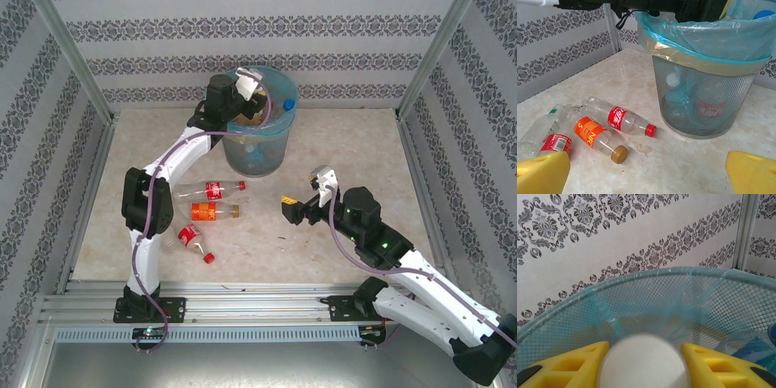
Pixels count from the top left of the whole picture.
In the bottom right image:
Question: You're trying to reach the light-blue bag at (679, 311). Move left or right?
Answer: Right.

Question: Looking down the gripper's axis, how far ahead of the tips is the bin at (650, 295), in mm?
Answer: 87mm.

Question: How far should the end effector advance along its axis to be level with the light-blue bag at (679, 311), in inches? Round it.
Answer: 3in.

